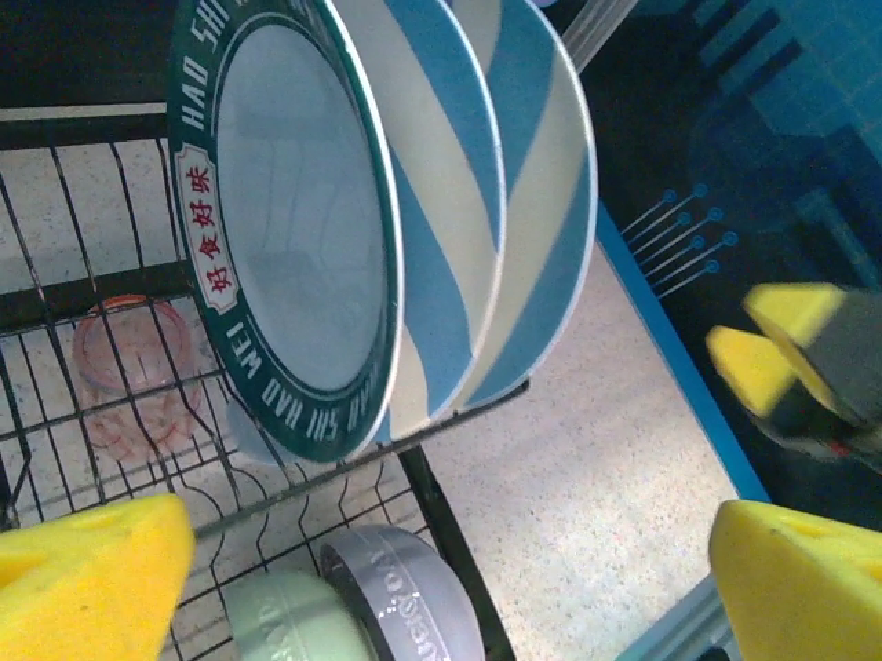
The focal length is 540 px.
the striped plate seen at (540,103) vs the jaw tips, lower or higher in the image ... Higher
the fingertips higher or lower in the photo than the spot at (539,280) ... Lower
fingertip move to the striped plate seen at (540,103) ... Right 33 mm, up 57 mm, forward 148 mm
